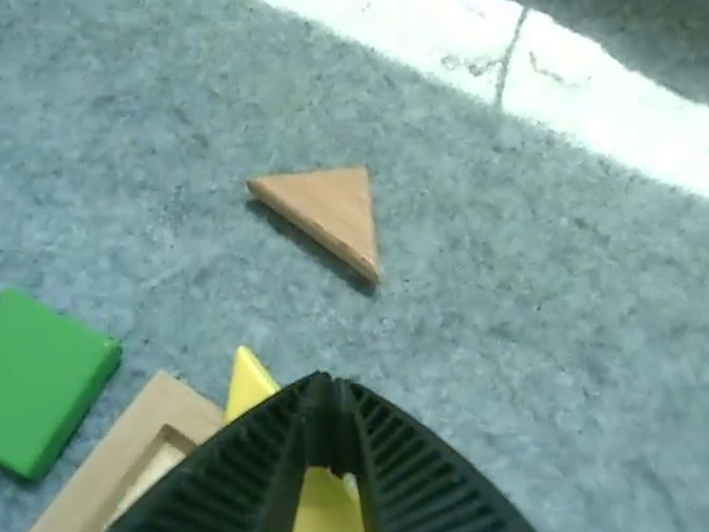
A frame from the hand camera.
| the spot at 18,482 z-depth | 14 centimeters. |
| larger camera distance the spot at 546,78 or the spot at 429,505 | The spot at 546,78. |
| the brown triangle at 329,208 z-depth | 16 centimeters. |
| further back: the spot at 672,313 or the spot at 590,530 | The spot at 672,313. |
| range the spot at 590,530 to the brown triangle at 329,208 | 10 centimeters. |
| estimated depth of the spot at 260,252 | 17 centimeters. |
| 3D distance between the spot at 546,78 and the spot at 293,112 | 9 centimeters. |
